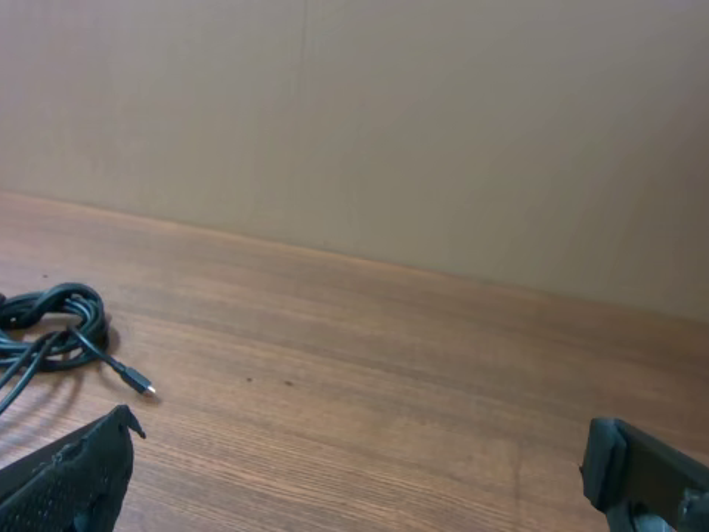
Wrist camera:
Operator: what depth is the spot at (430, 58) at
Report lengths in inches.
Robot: 21.1 inches.
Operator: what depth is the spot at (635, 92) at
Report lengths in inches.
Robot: 19.7 inches.
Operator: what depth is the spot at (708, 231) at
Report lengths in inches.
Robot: 21.1 inches.
